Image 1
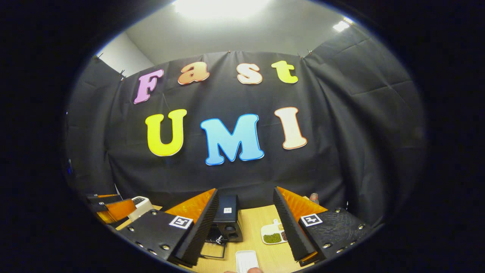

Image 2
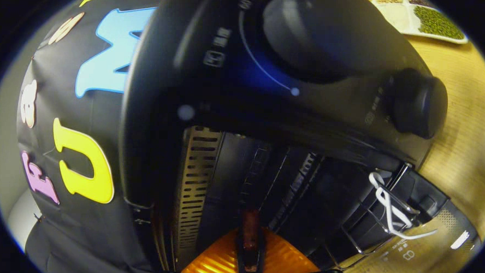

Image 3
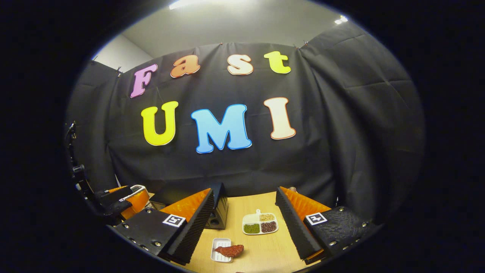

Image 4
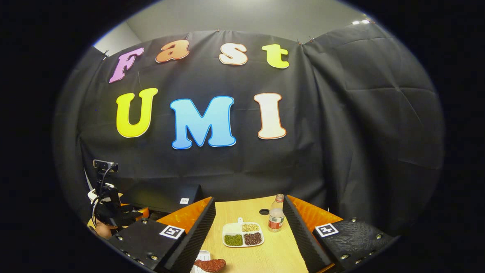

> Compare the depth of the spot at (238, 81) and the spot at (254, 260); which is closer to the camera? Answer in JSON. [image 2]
{"estimate": "spot at (238, 81)"}
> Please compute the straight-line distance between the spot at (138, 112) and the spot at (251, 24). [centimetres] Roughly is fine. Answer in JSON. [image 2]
{"estimate_cm": 4}
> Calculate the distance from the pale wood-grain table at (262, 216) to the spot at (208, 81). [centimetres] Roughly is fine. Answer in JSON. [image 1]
{"estimate_cm": 98}
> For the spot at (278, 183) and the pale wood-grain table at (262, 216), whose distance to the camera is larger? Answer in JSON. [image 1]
{"estimate": "spot at (278, 183)"}
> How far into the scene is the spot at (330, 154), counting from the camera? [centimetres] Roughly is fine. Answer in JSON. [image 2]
{"estimate_cm": 7}
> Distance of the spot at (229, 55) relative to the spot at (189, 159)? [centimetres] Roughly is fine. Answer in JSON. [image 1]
{"estimate_cm": 94}
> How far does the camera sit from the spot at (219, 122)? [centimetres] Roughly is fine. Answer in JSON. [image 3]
{"estimate_cm": 72}
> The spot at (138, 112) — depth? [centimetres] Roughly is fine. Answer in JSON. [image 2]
{"estimate_cm": 4}
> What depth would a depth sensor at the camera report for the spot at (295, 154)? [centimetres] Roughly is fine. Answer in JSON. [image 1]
{"estimate_cm": 72}
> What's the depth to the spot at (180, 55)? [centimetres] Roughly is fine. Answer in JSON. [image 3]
{"estimate_cm": 65}
